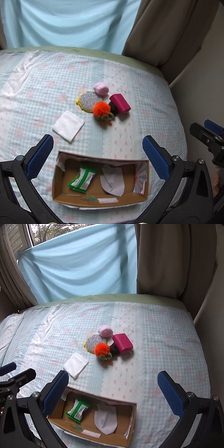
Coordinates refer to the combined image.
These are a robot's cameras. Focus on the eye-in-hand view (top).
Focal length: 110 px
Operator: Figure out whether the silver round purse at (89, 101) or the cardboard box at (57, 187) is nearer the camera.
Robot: the cardboard box
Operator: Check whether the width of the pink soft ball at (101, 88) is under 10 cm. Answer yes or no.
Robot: yes
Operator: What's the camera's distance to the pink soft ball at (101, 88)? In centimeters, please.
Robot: 48 cm
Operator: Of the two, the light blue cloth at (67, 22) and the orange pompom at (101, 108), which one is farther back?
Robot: the light blue cloth
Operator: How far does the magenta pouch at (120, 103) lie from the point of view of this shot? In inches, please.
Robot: 19 in
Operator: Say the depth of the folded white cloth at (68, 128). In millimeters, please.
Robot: 416 mm
